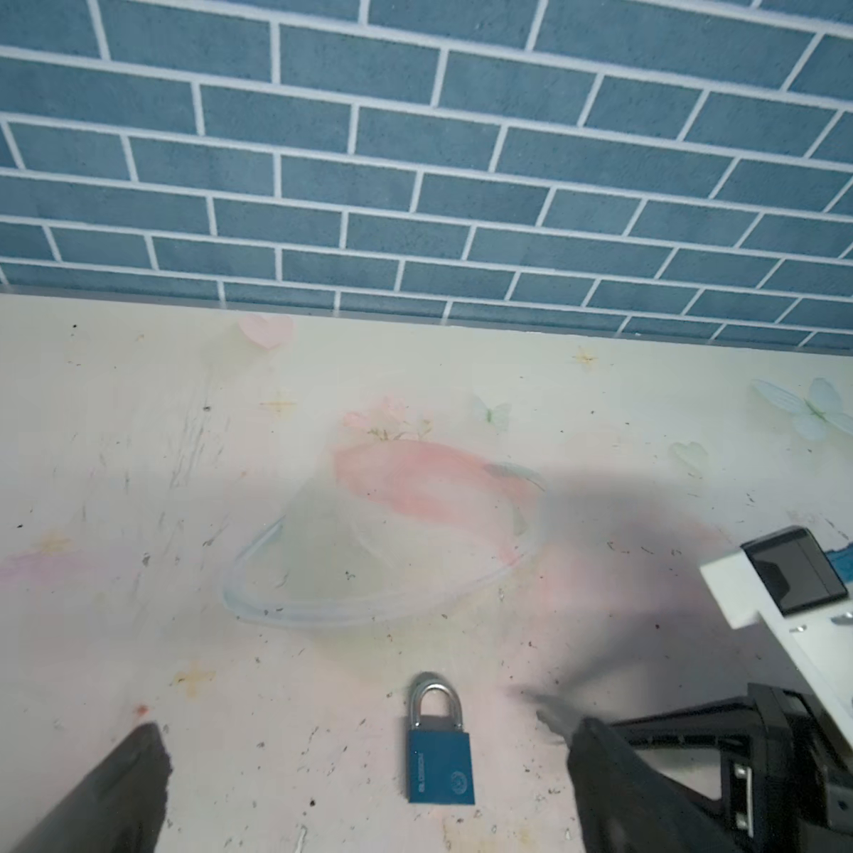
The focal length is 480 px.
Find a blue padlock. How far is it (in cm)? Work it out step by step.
Location: (436, 738)
Endpoints: (408, 738), (468, 738)
Apparent size = 468 - 408 = 60 px
True size ≈ 3.6 cm
Distance from the camera = focal length · true size / apparent size = 480 · 3.6 / 60 = 28.8 cm
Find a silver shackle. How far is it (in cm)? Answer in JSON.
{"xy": [427, 682], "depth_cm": 31.0}
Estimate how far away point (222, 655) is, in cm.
30.6
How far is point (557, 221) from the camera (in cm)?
46.6
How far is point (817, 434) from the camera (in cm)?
49.2
